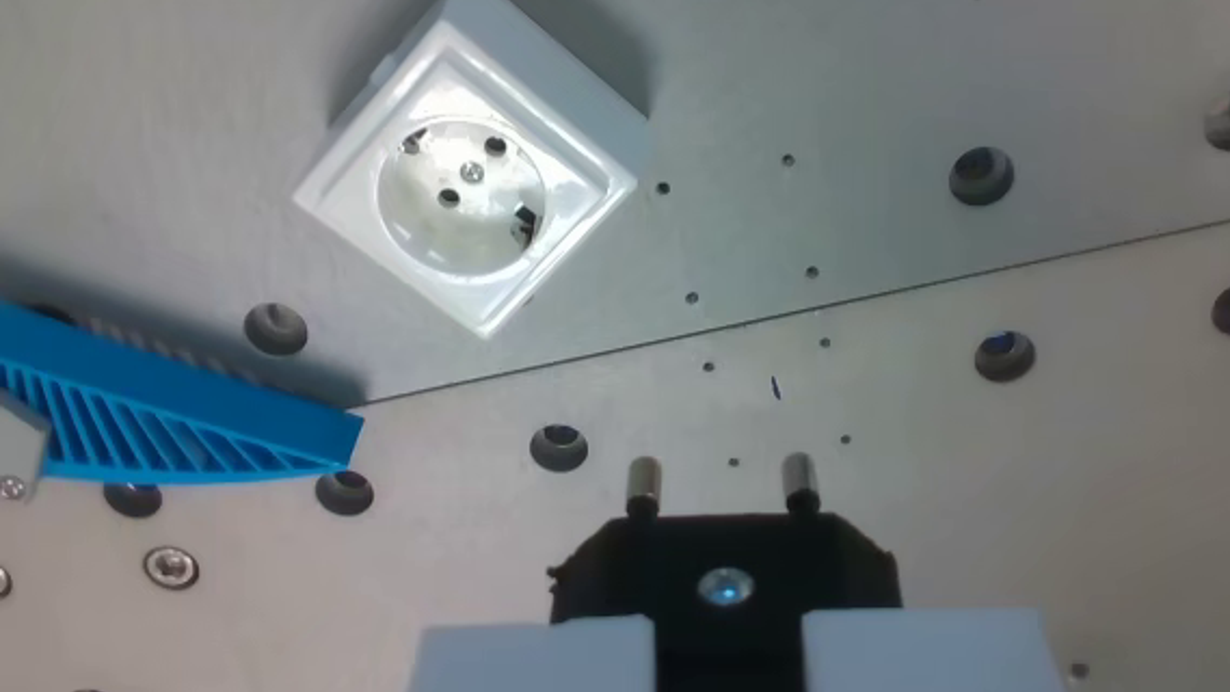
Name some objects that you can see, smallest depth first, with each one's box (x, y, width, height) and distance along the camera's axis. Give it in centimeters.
blue plastic part: [0, 303, 363, 181], 37.0 cm
metal bolt: [143, 545, 56, 45], 43.2 cm

